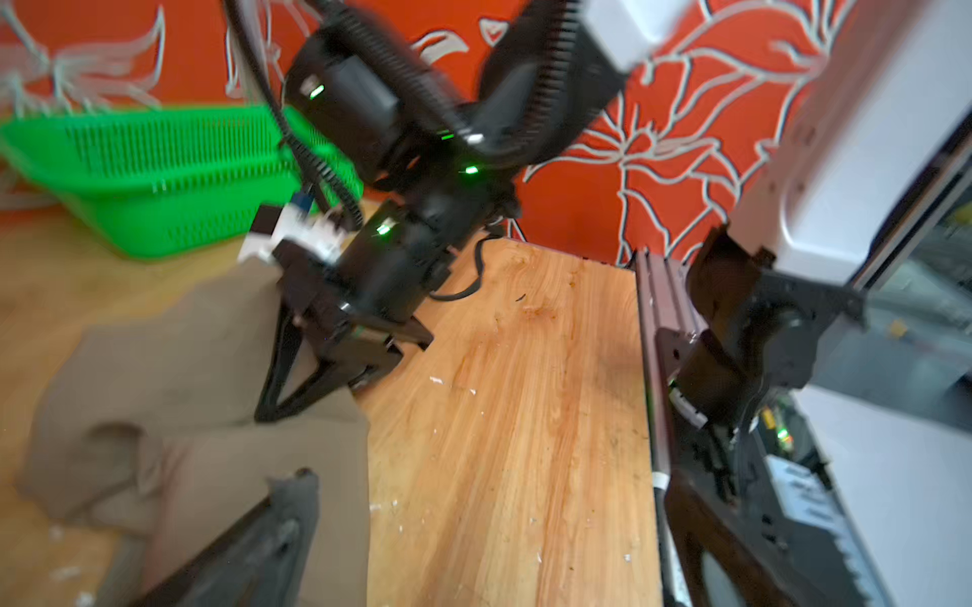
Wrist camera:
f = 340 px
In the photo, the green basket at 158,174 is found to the left of the gripper.
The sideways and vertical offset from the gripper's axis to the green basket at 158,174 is 0.31 metres left and 0.04 metres up.
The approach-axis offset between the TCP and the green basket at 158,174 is 0.27 metres.
